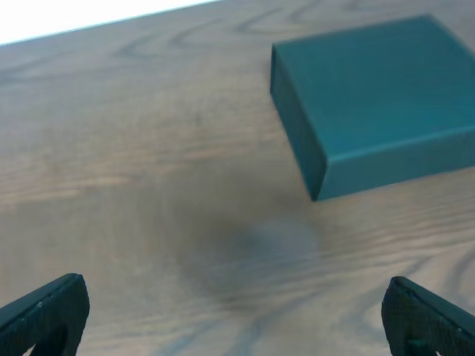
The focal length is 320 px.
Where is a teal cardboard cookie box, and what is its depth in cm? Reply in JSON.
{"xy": [399, 110], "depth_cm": 30.7}
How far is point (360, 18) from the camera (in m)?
0.534
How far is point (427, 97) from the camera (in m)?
0.312
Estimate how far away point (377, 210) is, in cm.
35.0
